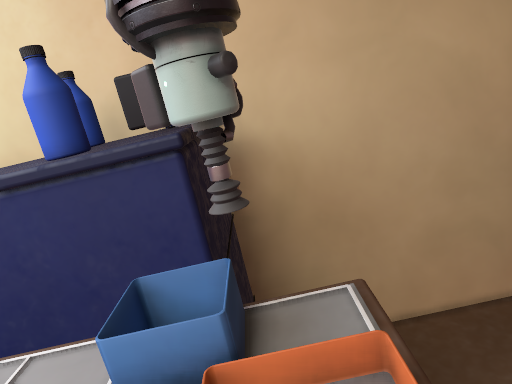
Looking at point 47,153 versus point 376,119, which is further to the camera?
point 376,119

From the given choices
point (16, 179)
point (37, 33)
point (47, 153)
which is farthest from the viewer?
point (37, 33)

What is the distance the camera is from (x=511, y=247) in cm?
147.3

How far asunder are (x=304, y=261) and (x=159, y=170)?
3.008ft

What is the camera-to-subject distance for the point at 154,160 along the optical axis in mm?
687

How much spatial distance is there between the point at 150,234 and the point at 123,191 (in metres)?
0.097

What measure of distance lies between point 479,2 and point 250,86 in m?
0.821

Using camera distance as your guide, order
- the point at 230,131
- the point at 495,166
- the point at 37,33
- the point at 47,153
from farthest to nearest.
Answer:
the point at 495,166 > the point at 37,33 > the point at 47,153 > the point at 230,131

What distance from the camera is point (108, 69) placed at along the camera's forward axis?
4.195 feet

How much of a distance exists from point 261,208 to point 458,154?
75.9 centimetres

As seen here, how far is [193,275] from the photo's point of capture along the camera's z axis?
0.512 metres

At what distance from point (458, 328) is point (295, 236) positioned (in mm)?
711

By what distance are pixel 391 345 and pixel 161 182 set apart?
0.495m

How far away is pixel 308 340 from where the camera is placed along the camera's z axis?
435 mm

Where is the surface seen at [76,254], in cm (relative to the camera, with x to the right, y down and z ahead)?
(-35.2, 12.2, 72.7)

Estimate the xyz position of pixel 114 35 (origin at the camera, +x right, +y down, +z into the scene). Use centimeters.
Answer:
(-47.8, -52.9, 125.3)

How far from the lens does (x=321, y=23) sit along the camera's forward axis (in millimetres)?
1258

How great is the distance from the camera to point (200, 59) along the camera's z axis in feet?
0.606

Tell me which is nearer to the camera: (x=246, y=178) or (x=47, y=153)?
(x=47, y=153)

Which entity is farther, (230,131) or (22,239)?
(22,239)

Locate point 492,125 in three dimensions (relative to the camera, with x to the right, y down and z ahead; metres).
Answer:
(0.863, -0.243, 1.354)

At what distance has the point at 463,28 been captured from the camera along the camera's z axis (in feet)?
4.174

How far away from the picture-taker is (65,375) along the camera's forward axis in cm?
47.9
